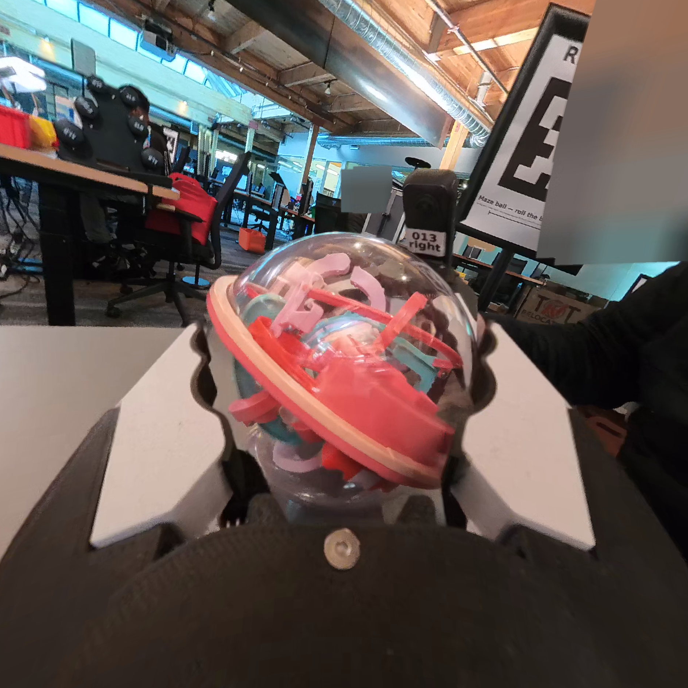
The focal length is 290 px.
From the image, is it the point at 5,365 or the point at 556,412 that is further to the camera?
the point at 5,365

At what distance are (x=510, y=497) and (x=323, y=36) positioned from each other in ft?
15.56

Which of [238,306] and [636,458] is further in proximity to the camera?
[636,458]

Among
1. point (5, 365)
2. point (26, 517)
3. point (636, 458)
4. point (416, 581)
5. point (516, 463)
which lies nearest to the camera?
point (416, 581)

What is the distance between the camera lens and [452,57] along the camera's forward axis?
4.11 metres

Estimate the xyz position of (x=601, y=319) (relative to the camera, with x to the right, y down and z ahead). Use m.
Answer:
(0.328, -0.031, 0.378)

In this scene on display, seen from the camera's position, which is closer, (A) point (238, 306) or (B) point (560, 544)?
(B) point (560, 544)

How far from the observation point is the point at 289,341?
0.361 feet

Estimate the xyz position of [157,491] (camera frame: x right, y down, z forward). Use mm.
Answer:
(-39, 31, 61)

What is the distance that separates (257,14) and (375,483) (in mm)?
4450

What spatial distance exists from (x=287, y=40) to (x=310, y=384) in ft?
14.98

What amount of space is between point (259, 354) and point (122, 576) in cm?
6.1

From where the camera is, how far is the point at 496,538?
0.201ft

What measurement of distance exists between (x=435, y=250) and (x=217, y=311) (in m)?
0.24

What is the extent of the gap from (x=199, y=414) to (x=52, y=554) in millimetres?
35

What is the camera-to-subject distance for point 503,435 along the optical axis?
7.3cm

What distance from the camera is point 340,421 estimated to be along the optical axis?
94mm

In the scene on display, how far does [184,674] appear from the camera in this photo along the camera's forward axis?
0.04 m

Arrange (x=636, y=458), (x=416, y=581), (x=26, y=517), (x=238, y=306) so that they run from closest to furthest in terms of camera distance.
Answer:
(x=416, y=581)
(x=238, y=306)
(x=26, y=517)
(x=636, y=458)

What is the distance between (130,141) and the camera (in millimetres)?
1139

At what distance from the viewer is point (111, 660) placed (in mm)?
38

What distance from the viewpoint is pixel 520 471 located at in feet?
0.21

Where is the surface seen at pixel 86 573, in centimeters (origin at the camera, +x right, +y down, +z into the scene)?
(-4.3, 3.9, 5.0)
